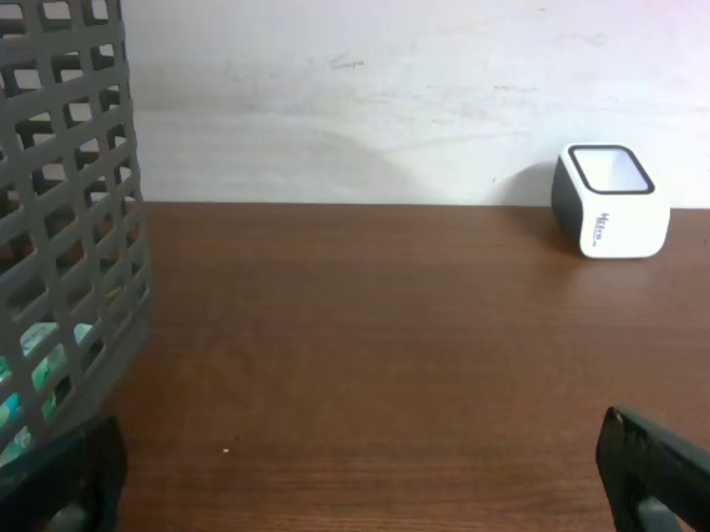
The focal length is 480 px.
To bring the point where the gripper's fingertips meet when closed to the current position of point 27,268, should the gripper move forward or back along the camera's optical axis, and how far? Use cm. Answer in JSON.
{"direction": "forward", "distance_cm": 13.1}

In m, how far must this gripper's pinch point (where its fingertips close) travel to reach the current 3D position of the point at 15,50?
0.213

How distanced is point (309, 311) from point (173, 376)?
0.123m

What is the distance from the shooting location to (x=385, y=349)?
37.5 cm

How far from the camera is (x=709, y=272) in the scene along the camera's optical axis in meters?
0.467

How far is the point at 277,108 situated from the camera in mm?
578

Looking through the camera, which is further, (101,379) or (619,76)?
(619,76)

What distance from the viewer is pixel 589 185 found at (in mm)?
487

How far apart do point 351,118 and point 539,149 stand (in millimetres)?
233

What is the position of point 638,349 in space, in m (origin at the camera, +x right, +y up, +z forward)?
(0.223, -0.066, 0.371)

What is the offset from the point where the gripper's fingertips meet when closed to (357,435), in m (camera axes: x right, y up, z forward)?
(0.000, -0.073, 0.209)

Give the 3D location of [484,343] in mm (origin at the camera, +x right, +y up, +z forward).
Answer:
(103, -62, 380)

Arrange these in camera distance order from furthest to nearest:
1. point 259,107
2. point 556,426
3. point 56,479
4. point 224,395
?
point 259,107 → point 224,395 → point 556,426 → point 56,479

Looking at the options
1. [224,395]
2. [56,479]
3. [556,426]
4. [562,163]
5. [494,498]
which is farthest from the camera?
[562,163]

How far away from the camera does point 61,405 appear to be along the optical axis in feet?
0.892

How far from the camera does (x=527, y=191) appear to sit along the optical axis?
0.612 m

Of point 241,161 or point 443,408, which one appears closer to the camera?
point 443,408

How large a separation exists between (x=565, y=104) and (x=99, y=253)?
0.513 metres

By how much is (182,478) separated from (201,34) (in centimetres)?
46.9

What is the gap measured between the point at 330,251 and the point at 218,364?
190 millimetres

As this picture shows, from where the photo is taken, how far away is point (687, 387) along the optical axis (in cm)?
33.4

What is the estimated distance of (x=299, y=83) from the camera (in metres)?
0.561

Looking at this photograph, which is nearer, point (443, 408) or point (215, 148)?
point (443, 408)

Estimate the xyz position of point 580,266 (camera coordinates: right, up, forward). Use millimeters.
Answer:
(229, -1, 482)

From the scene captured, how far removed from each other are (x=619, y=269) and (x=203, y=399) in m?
0.406

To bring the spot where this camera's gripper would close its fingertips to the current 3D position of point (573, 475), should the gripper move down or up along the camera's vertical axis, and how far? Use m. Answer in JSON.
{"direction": "down", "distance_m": 0.089}

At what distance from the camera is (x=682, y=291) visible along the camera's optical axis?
440mm
